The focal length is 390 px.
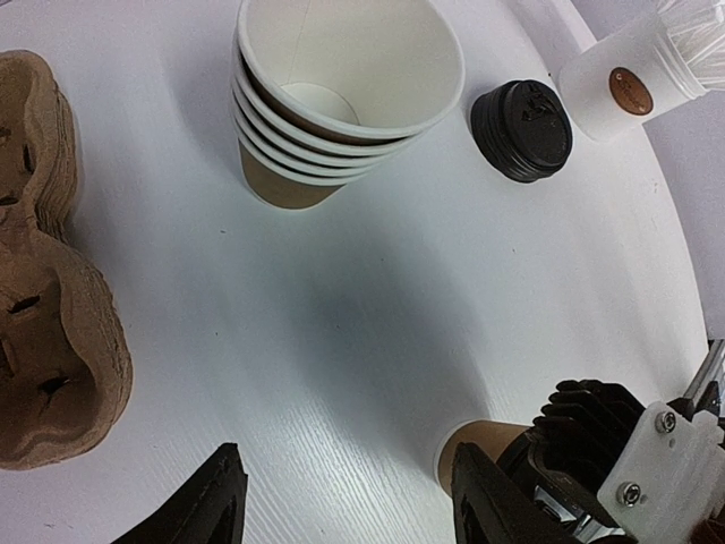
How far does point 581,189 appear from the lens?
13.74 inches

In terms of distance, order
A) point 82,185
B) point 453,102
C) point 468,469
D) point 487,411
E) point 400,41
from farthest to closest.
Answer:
point 487,411, point 82,185, point 400,41, point 453,102, point 468,469

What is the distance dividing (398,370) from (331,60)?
199mm

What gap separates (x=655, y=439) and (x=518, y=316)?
20.3cm

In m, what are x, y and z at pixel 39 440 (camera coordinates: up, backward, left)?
(-0.079, -0.122, 0.142)

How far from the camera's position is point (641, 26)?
246 millimetres

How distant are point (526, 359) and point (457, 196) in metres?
0.147

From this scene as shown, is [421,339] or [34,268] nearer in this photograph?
[34,268]

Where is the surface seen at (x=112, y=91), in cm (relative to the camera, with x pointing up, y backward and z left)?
(12.6, -22.4, 17.4)

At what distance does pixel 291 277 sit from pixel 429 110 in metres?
0.144

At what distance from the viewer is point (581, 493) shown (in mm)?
120

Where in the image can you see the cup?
[480, 444]

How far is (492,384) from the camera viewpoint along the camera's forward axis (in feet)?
0.916

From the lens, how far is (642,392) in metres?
0.345

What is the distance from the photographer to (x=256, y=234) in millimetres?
243

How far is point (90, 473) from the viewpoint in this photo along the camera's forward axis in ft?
0.602

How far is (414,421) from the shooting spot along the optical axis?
0.256 m

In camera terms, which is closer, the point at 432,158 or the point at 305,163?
the point at 305,163
